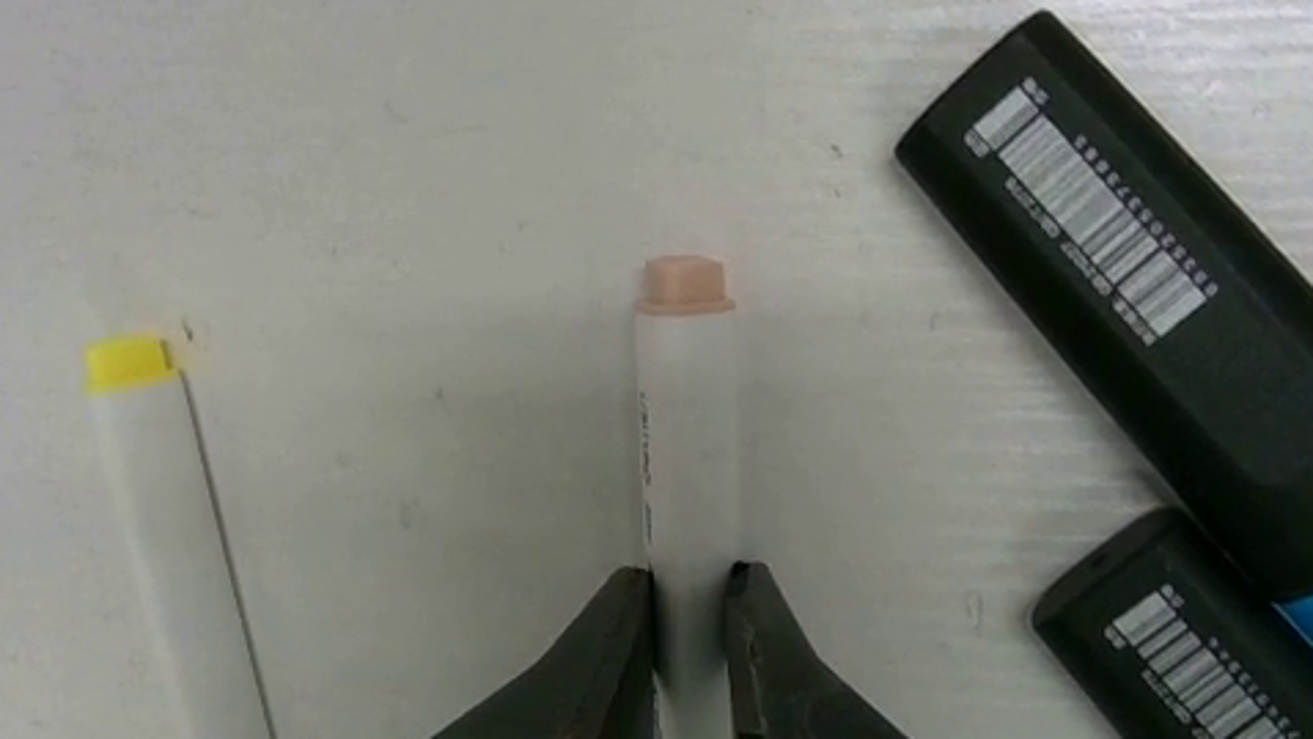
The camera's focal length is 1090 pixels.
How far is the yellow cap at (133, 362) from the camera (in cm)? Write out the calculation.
Physical size ≈ 1.1 cm
Edge pixels: (89, 368), (168, 358)
Apparent size = √((168 − 89)² + (368 − 358)²) = 80 px
Distance from the camera = focal length × physical size / apparent size = 1090 × 1.1 / 80 = 15.0 cm
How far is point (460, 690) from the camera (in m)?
0.161
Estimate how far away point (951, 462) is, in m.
0.143
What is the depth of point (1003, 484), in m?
0.143
